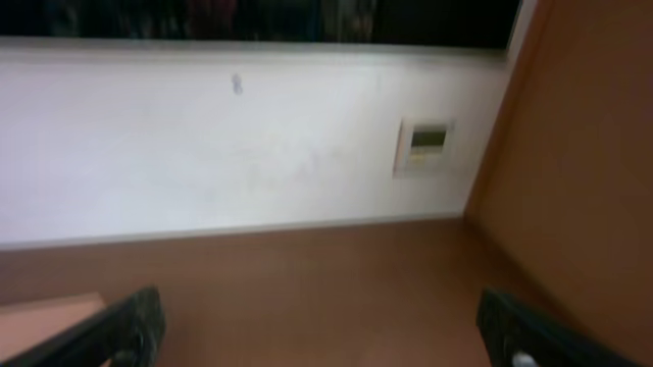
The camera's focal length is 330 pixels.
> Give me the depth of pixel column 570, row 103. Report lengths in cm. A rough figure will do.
60 centimeters
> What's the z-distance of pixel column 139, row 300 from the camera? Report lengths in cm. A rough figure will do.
8 centimeters
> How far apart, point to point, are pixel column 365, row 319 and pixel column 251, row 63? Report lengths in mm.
495 millimeters
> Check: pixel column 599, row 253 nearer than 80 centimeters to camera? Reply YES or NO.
YES
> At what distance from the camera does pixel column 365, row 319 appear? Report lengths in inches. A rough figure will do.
22 inches
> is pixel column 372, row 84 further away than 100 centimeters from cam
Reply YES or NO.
NO
